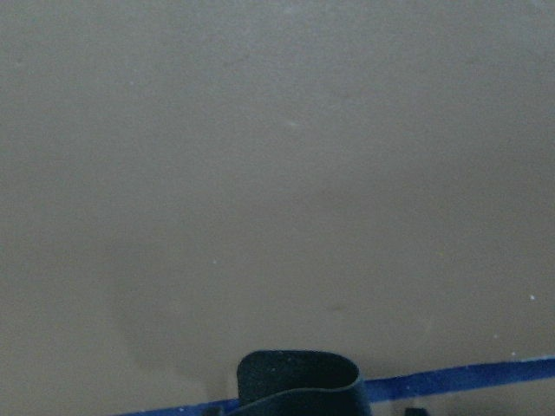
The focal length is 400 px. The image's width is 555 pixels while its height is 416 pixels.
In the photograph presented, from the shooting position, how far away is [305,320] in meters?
0.16

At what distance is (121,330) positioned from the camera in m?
0.17

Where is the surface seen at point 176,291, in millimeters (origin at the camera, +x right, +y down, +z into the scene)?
(-42, 35, 165)

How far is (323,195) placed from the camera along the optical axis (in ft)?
0.50

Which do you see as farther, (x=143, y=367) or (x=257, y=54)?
(x=143, y=367)

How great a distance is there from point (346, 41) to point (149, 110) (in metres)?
0.08

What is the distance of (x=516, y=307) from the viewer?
152 mm

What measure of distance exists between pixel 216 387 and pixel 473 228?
0.400ft

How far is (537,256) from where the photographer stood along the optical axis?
0.15 metres

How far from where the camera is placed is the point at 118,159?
0.16 m

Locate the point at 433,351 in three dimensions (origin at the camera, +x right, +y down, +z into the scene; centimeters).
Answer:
(6.1, 5.7, 15.7)

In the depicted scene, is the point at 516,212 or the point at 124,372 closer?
the point at 516,212

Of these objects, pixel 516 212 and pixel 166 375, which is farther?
pixel 166 375

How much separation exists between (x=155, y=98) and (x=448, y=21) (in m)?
0.11

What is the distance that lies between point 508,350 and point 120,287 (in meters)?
0.16

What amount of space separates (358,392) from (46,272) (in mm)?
136

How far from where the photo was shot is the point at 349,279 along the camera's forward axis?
0.515ft

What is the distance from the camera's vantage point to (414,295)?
0.15m

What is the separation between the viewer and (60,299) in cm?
17.1

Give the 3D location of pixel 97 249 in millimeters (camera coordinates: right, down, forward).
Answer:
(-75, 18, 166)

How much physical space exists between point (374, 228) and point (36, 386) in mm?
164
